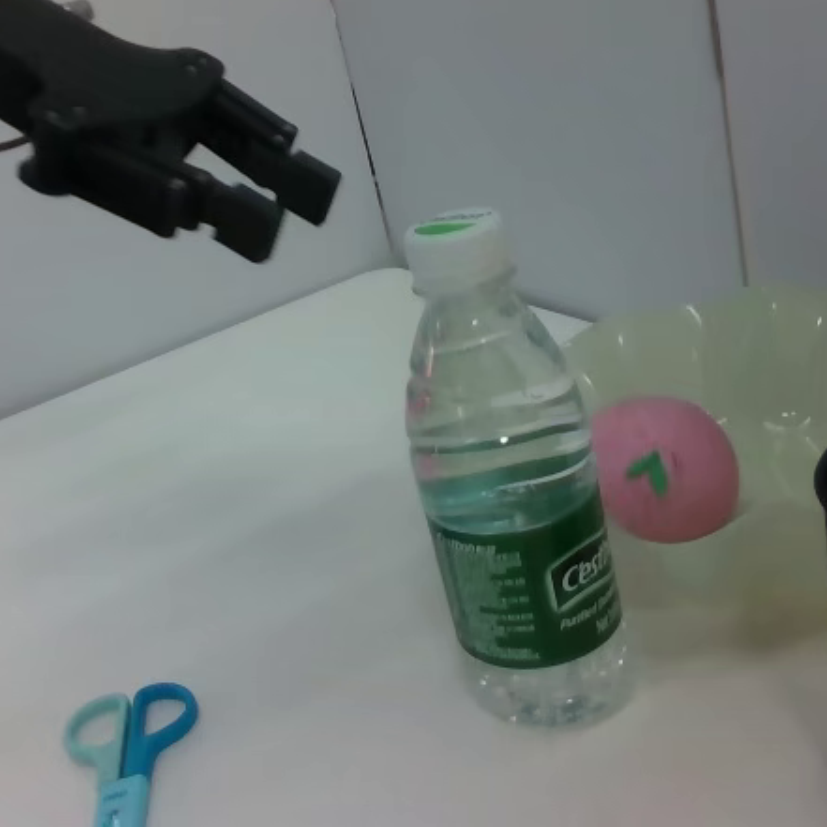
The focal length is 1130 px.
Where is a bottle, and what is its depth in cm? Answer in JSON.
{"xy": [496, 413], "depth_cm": 35.5}
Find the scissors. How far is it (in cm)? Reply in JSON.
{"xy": [120, 762], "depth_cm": 43.3}
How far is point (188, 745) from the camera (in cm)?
44.2
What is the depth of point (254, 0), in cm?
84.7
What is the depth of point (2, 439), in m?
0.80
